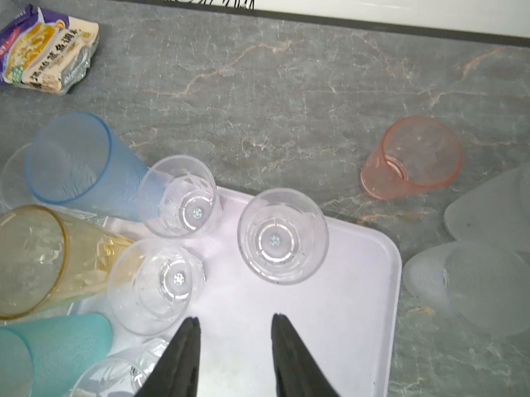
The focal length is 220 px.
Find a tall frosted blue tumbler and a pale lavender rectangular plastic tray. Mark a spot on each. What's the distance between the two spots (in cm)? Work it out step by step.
Tall frosted blue tumbler: at (26, 360), depth ~ 18.4 cm
Pale lavender rectangular plastic tray: at (340, 309), depth ~ 26.7 cm
Gap in the image plane ~ 29.6 cm
Depth gap = 26.7 - 18.4 = 8.3 cm
Total distance = sqrt(gap in the image plane**2 + depth gap**2) = sqrt(29.6**2 + 8.3**2) = 30.7 cm
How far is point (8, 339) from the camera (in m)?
0.19
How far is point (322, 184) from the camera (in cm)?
30.9
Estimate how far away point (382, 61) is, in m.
0.34
